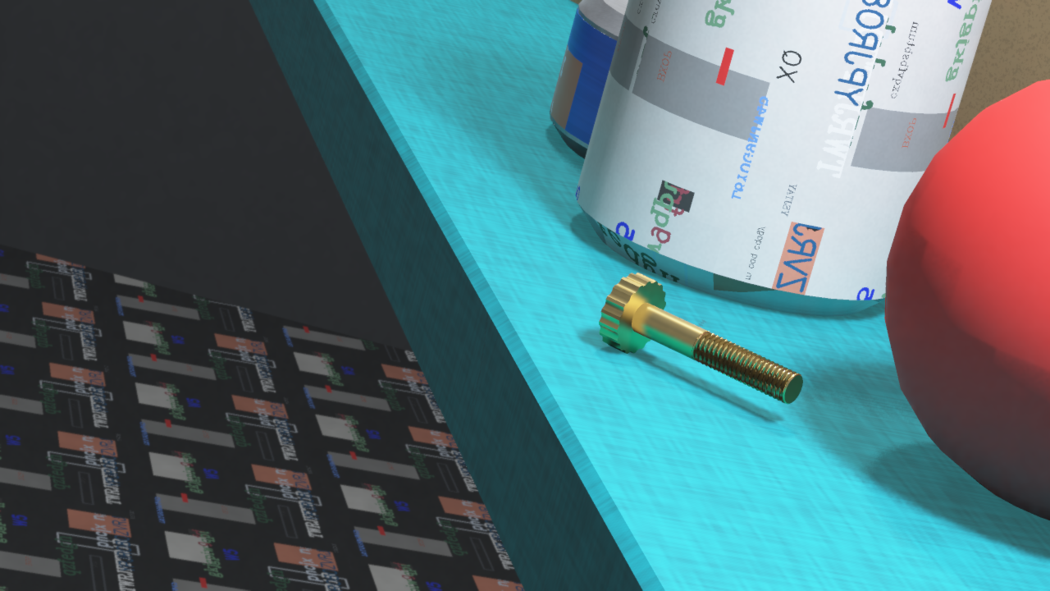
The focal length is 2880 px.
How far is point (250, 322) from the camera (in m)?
3.486
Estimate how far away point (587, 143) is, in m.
0.661
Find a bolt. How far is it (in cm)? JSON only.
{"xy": [648, 322], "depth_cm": 52.2}
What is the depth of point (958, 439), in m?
0.482
